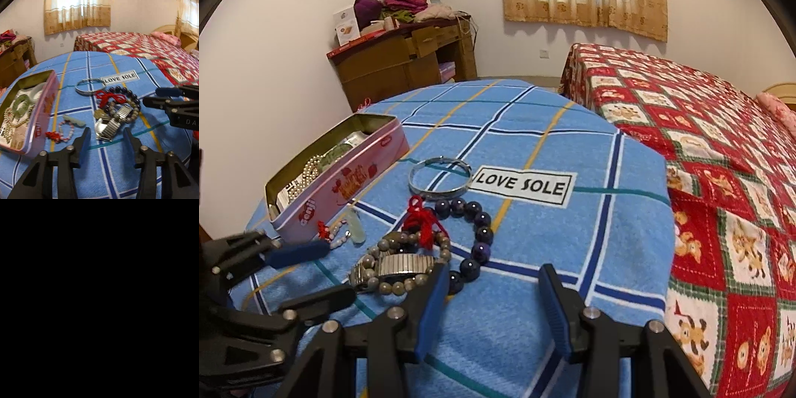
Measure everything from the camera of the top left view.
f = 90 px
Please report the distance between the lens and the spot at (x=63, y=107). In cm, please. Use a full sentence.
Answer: From where the picture was taken, the spot at (x=63, y=107) is about 18.2 cm away.
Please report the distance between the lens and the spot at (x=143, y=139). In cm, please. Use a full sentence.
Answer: From where the picture was taken, the spot at (x=143, y=139) is about 11.6 cm away.
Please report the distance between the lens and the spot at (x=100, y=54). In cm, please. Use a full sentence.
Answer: From where the picture was taken, the spot at (x=100, y=54) is about 34.7 cm away.
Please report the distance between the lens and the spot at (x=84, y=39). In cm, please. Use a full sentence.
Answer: From where the picture was taken, the spot at (x=84, y=39) is about 80.2 cm away.
